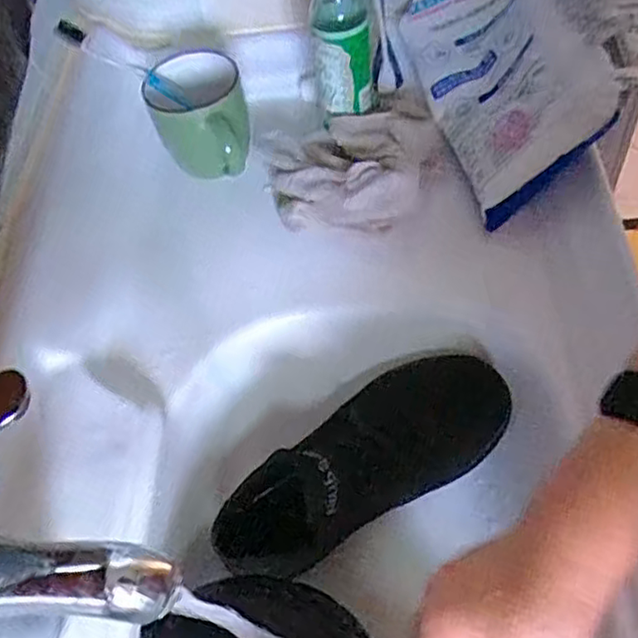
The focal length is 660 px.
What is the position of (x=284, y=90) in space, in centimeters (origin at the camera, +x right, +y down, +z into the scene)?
(-3.6, -23.3, 67.0)

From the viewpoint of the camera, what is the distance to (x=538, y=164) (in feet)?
1.693

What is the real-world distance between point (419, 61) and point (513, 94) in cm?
11.0

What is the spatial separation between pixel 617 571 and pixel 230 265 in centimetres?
39.2

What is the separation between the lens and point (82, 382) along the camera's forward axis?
48.3 centimetres

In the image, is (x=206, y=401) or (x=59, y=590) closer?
(x=59, y=590)

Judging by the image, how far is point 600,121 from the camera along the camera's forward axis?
0.491 m

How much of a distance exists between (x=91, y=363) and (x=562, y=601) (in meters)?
0.359

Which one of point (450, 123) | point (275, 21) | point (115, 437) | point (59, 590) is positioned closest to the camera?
point (59, 590)

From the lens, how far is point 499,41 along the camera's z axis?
0.570 m

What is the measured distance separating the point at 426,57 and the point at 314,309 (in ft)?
0.861

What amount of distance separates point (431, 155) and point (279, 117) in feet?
0.601

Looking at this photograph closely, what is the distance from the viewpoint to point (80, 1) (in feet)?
2.103

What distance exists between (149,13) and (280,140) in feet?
0.646

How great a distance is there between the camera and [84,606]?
27.4 centimetres

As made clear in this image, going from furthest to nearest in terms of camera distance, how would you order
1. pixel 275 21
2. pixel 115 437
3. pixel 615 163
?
pixel 275 21, pixel 615 163, pixel 115 437

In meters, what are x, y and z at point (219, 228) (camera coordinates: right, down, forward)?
(-0.091, -0.082, 0.596)

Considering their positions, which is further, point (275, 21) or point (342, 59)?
point (275, 21)

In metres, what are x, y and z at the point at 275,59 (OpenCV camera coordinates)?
(-0.044, -0.265, 0.669)

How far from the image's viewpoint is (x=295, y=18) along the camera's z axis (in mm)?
653

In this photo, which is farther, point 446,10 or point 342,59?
point 446,10

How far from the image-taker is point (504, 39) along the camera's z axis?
1.850 feet

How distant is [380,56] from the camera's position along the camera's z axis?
0.585 m
